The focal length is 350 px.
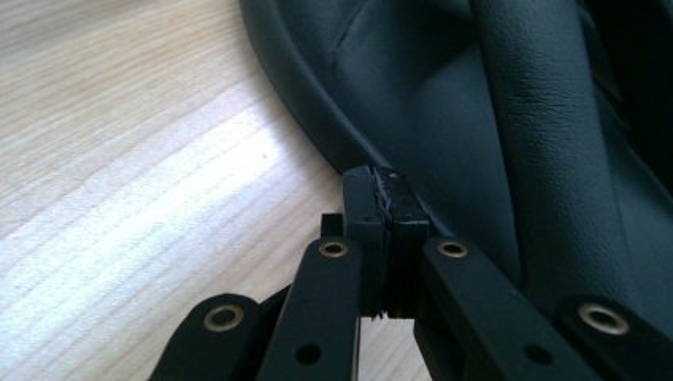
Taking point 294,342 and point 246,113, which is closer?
point 294,342

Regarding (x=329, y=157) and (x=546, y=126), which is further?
(x=329, y=157)

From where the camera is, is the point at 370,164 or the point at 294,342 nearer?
the point at 294,342

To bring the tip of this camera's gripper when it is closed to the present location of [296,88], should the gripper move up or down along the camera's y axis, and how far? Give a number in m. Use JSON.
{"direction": "up", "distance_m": 0.036}

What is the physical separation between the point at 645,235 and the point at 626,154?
0.038 m

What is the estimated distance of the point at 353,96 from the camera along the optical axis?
0.116m

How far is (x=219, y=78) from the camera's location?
0.406 ft

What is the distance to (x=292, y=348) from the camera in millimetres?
50

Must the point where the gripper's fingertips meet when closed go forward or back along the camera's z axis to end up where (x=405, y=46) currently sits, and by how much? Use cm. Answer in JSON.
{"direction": "forward", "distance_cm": 2.0}

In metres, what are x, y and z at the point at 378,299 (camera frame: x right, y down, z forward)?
(0.010, 0.026, 0.082)

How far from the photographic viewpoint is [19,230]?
96 mm

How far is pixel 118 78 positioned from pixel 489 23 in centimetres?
11.7

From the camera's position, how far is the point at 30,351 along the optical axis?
91 mm

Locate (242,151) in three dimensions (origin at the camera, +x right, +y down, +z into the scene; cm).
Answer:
(-3.3, -1.4, 11.9)

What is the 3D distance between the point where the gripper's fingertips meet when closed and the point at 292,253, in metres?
0.031

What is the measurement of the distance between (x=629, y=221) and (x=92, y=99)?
0.218 meters

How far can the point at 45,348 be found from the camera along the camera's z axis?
9.2 cm

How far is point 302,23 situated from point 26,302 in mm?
117

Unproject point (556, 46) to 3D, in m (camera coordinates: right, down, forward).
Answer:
(0.057, -0.037, 0.089)

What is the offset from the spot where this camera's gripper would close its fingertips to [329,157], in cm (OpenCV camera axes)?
(-1.2, -1.3, 0.8)

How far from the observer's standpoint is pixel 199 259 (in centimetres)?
10.7

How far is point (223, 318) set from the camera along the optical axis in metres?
0.061

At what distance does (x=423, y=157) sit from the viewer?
4.91 inches

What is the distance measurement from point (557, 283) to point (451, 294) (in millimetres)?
40

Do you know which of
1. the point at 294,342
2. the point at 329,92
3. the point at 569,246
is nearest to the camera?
the point at 294,342

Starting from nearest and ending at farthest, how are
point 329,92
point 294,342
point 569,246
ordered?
point 294,342
point 569,246
point 329,92
